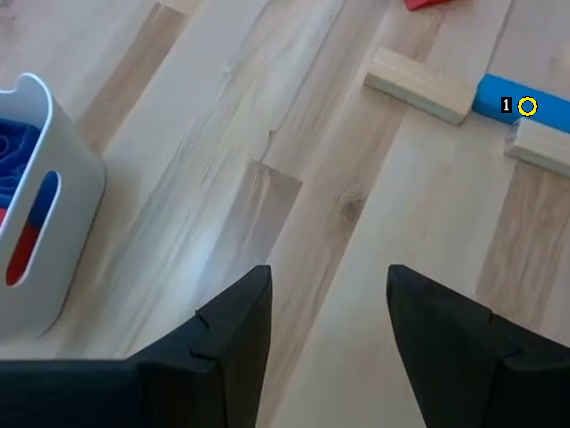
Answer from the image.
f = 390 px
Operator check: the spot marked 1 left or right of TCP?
Right
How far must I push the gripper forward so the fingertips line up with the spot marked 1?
18.1 cm
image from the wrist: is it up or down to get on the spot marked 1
Up
